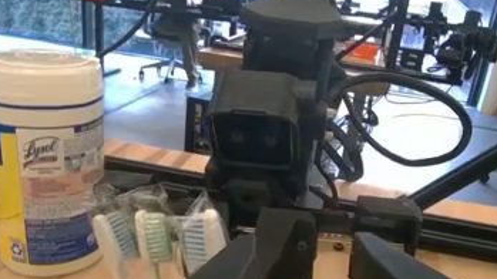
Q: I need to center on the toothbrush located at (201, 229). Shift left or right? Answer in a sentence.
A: Relative to the gripper, the toothbrush located at (201, 229) is on the left.
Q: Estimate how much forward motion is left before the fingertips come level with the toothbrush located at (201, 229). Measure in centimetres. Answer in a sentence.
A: Looking down the gripper's axis, the fingertips are behind the toothbrush located at (201, 229) by 8.9cm.
